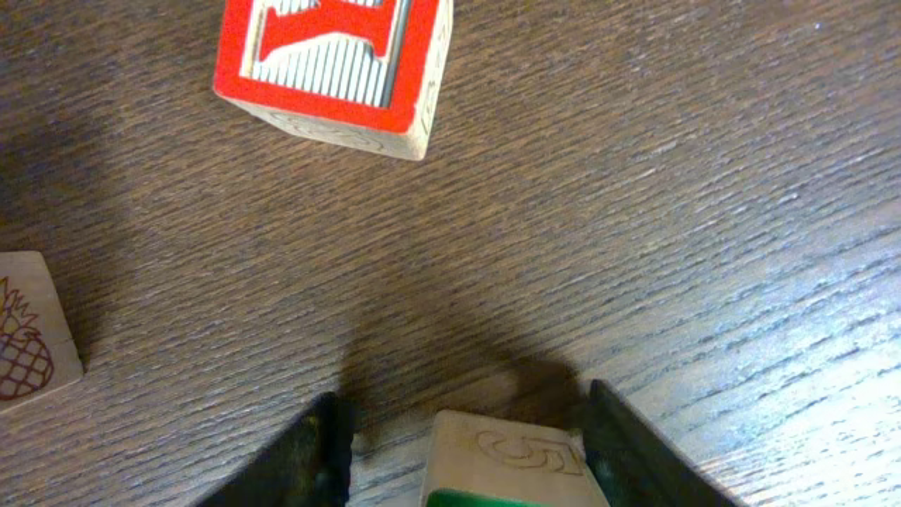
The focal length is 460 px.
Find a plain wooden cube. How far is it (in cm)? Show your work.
Position in the image: (38, 354)
Opposite edges: (41, 255), (41, 395)
Span in pixels = 395 − 255 = 140 px
True span ≈ 3.0 cm
Distance from the camera = focal length × true span / span in pixels = 460 × 3.0 / 140 = 9.9 cm
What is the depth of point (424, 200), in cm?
9.8
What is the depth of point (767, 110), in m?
0.095
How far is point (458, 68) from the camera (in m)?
0.096
